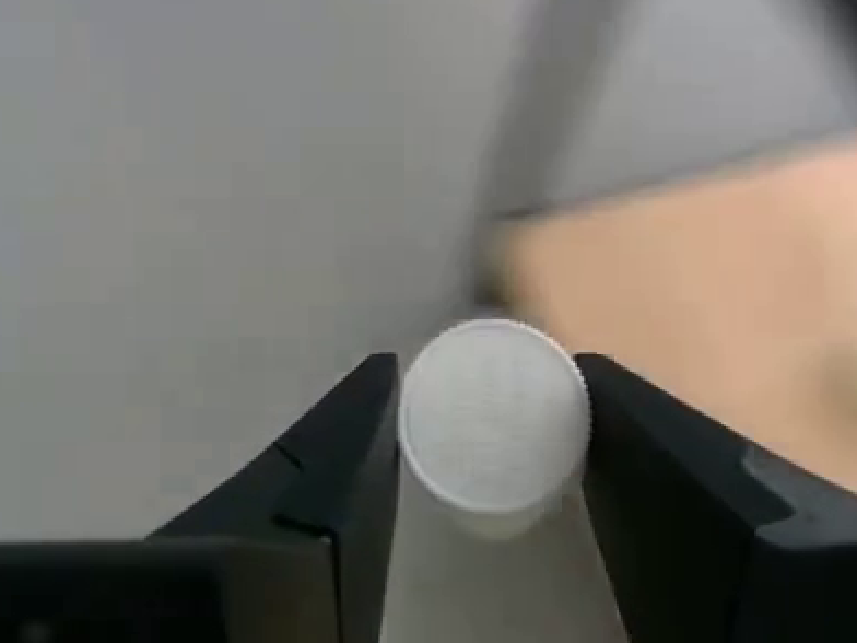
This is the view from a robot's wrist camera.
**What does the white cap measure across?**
1.0 inches

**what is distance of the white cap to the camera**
3.7 inches

